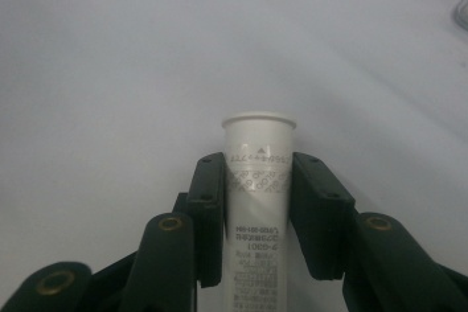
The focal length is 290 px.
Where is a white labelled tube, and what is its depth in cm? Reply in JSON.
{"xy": [259, 198], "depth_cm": 8.3}
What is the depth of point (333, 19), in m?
0.138
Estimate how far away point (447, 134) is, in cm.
11.8
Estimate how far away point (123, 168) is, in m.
0.126
